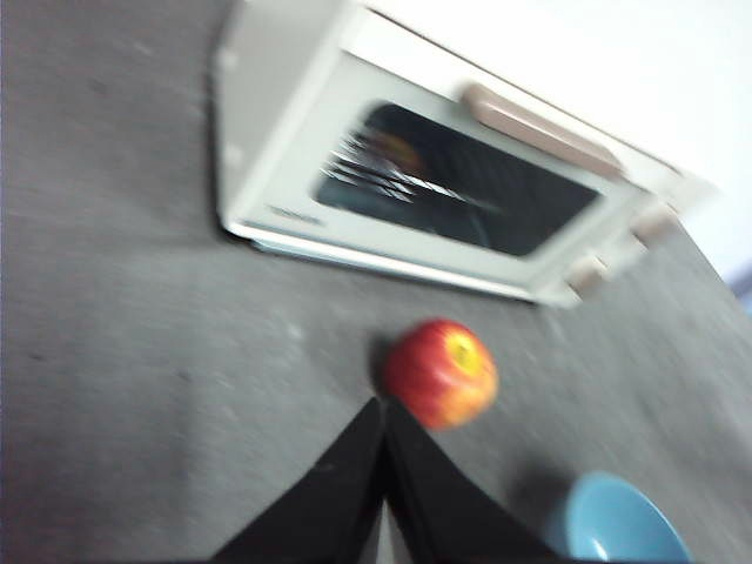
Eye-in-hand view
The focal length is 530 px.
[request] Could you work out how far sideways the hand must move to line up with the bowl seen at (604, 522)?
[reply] 16.1 centimeters to the right
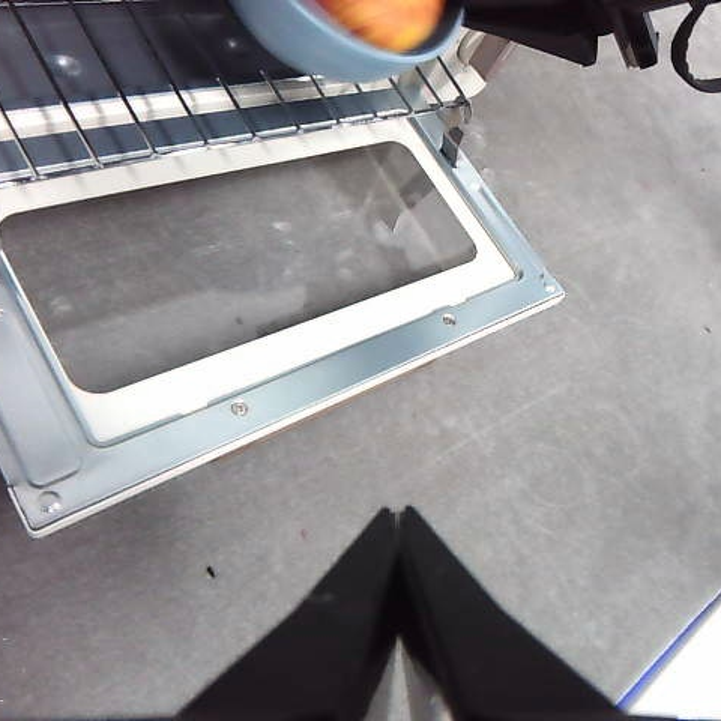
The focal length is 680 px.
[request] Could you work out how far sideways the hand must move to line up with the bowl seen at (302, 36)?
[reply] 4.5 centimeters to the left
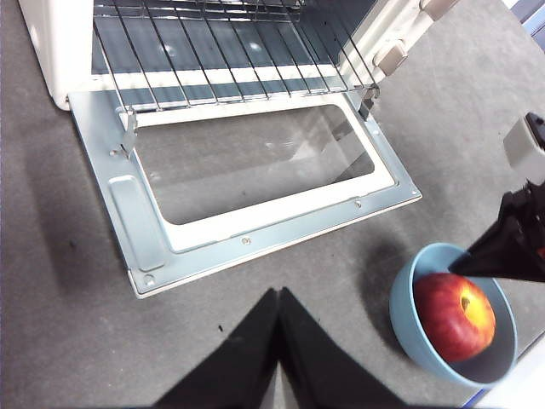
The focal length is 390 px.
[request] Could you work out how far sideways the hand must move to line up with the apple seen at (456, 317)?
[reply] 14.2 centimeters to the right
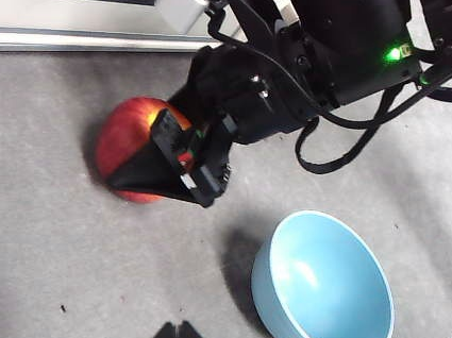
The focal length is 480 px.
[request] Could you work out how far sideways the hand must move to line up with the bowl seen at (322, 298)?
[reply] 12.5 centimeters to the right
